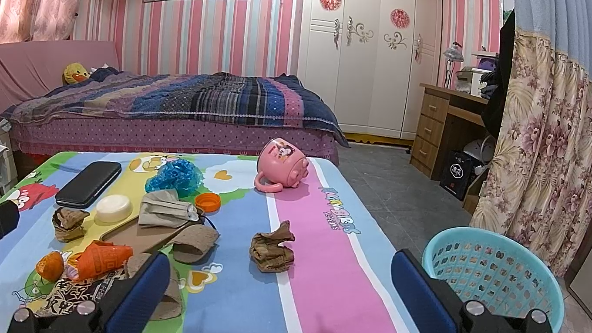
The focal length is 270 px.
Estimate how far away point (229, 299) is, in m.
0.247
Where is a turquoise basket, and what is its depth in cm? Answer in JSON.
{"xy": [482, 264], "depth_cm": 34.6}
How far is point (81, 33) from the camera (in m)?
1.995
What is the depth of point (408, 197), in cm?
160.6
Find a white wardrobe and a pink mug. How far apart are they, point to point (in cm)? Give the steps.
White wardrobe: pixel (371, 7), depth ~ 218.5 cm
Pink mug: pixel (281, 163), depth ~ 45.6 cm
Gap in the image plane ~ 185.7 cm
Depth gap = 218.5 - 45.6 = 172.9 cm
Total distance = sqrt(gap in the image plane**2 + depth gap**2) = sqrt(185.7**2 + 172.9**2) = 253.7 cm
